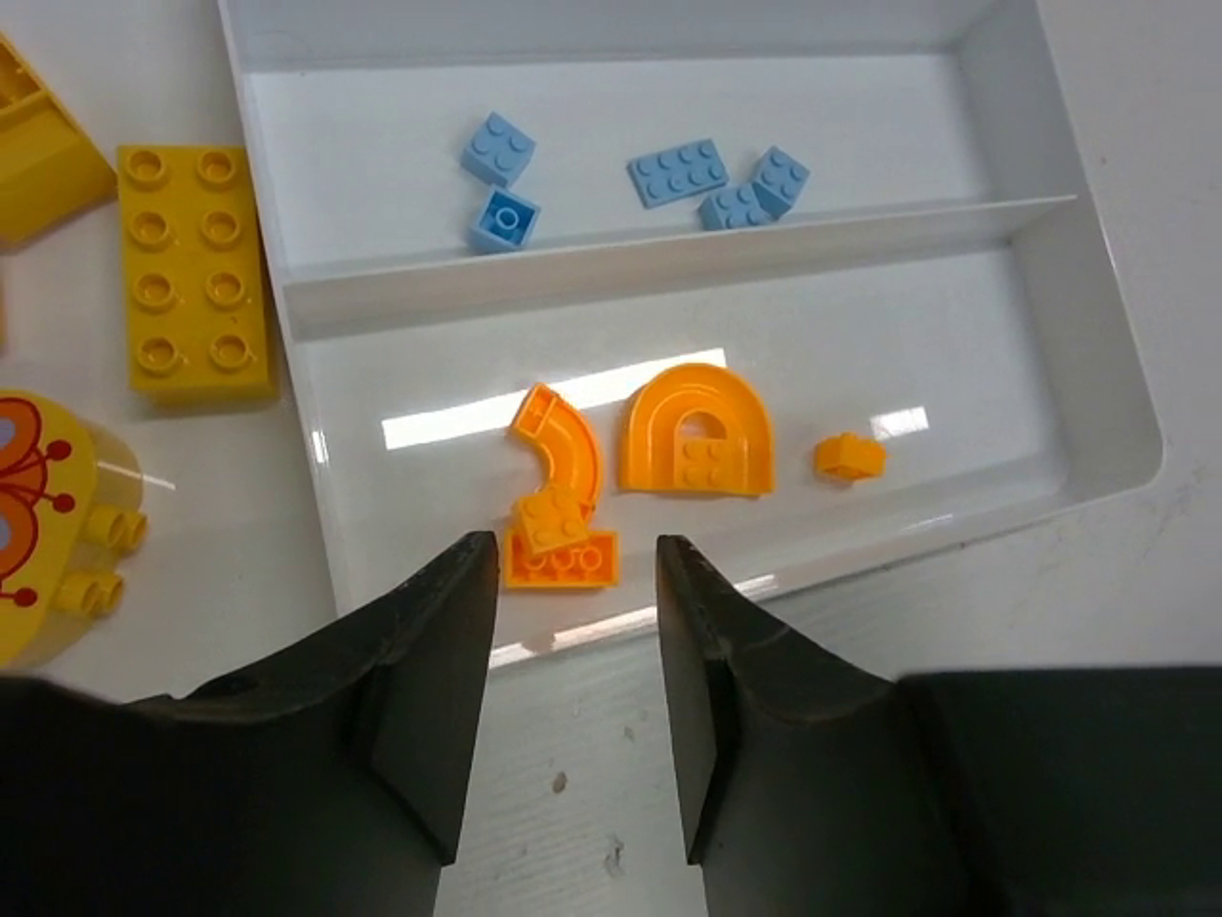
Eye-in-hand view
Operator: If this image were projected onto a thin translucent screen, which side of the blue cube @ (503, 228) would the curved orange lego @ (728, 457) seem to be on, left or right, to someone standing beside the projector?
Robot: right
Operator: If the picture loses rows of pixels from its top, does the blue cube @ (503, 228) outlast the curved orange lego @ (728, 457)?
Robot: no
Operator: If this photo were rotated a quarter turn counterclockwise, would the curved orange lego @ (728, 457) end up above or below the blue cube @ (503, 228)?
Robot: above
